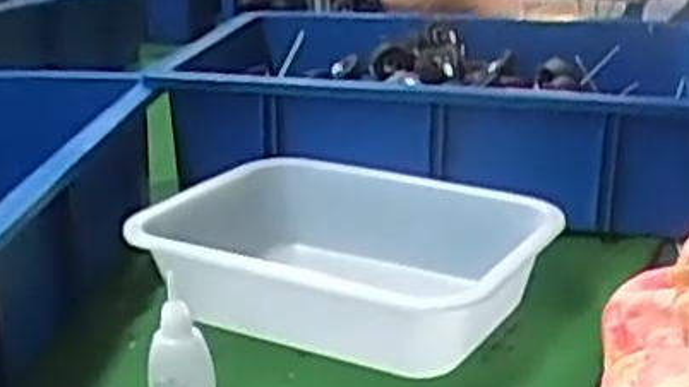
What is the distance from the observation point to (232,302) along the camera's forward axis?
25.20 inches

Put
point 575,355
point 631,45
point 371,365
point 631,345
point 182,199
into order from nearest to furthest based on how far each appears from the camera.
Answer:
point 631,345 → point 575,355 → point 371,365 → point 182,199 → point 631,45

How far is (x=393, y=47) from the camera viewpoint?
3.141ft

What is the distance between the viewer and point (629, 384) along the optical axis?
352 mm

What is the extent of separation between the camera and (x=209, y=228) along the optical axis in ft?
2.546

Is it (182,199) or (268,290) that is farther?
(182,199)

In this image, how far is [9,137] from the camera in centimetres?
97.6

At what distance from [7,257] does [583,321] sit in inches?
13.19

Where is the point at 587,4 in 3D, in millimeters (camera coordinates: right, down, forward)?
(312, -244, 1383)

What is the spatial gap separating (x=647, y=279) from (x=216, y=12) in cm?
150.4

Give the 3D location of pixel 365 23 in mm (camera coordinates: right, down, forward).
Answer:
(21, -162, 1030)

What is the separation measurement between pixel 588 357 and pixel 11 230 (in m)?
0.316

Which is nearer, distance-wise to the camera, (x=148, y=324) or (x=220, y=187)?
(x=148, y=324)

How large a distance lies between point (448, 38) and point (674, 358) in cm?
64.6

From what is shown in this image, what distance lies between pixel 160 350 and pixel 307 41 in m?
0.481

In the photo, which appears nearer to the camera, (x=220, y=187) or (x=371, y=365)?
(x=371, y=365)

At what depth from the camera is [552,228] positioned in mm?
675

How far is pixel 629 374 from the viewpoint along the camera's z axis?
0.358m

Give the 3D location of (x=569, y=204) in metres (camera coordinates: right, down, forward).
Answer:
(0.156, 0.008, 0.742)

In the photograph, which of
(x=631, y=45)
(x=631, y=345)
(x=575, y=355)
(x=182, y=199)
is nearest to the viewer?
(x=631, y=345)

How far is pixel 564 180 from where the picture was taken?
73.8cm

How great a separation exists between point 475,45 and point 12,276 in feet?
1.718

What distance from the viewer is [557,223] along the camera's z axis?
694 millimetres
